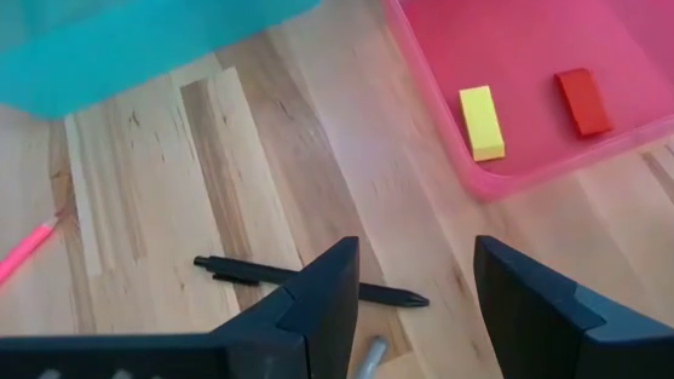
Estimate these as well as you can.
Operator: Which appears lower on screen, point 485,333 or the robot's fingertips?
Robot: point 485,333
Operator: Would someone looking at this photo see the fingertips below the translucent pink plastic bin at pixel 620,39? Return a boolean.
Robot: true
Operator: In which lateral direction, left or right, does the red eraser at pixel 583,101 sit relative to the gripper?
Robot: right
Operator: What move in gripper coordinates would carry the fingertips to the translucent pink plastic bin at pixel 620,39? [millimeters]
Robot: 155 to the right, 55 up, 198 forward
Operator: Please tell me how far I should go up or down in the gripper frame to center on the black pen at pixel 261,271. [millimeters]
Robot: 76 down
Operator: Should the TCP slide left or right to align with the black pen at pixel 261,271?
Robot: left
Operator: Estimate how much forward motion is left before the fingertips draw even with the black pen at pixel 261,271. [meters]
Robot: 0.107
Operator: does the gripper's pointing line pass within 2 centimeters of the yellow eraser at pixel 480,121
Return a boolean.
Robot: false
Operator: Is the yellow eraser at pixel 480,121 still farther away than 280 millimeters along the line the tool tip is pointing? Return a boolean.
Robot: false
